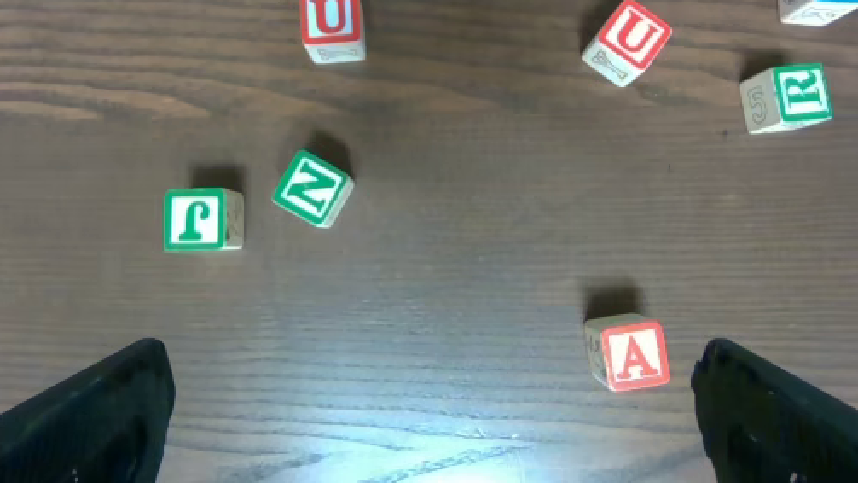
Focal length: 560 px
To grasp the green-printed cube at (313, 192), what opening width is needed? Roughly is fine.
~3 centimeters

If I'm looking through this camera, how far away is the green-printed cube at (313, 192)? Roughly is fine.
~27 centimeters

